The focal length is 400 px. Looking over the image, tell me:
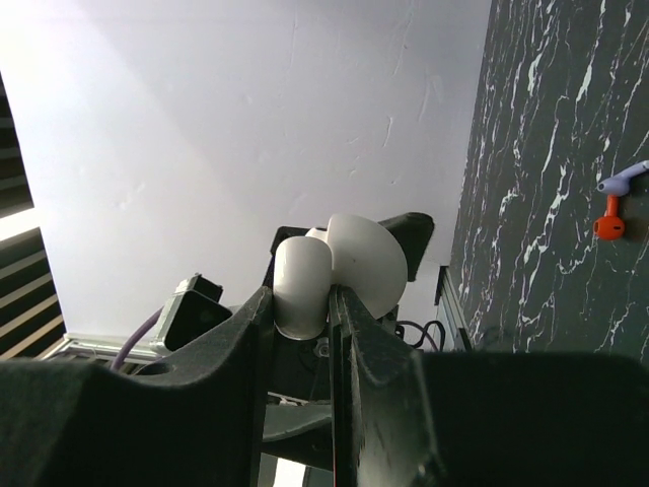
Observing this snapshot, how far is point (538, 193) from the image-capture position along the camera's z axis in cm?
38.3

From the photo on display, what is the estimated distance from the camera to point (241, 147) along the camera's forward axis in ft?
2.596

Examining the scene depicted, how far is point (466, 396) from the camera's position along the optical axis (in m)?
0.032

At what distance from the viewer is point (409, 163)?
0.755 meters

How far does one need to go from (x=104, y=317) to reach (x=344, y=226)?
1046 mm

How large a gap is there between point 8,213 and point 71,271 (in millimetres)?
1430

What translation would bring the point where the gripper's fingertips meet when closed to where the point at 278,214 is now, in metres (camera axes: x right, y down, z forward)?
(-0.089, -0.085, 0.683)

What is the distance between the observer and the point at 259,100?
75.3 centimetres

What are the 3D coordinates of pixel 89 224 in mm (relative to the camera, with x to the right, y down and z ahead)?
(-541, -52, 910)

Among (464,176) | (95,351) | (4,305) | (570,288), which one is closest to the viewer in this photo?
(570,288)

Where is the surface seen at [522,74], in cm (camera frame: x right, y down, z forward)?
(22.6, -19.7, 45.2)

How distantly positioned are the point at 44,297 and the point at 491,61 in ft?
7.750

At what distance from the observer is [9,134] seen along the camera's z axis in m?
2.082

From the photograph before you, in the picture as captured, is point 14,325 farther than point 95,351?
Yes

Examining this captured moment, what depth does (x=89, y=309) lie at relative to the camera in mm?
1003

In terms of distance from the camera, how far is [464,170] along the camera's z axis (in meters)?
0.717

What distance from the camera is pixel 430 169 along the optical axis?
75.3 centimetres

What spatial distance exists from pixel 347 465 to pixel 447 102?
721 millimetres

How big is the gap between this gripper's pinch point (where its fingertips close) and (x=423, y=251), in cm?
10.1

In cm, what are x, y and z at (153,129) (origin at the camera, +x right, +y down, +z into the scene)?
(-34.7, -23.8, 80.2)

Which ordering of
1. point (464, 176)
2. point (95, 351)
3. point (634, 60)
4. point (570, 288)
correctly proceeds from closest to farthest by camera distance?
point (634, 60), point (570, 288), point (464, 176), point (95, 351)

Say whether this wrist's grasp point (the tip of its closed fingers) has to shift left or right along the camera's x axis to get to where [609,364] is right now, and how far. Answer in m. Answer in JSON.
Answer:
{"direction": "right", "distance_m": 0.033}

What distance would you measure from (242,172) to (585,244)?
64.8cm

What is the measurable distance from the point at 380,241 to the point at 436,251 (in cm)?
69.5

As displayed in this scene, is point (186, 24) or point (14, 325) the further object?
point (14, 325)

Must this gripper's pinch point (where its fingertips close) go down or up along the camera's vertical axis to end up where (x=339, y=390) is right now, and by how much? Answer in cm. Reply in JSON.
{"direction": "down", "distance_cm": 2.2}

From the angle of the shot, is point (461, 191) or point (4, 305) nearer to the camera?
point (461, 191)
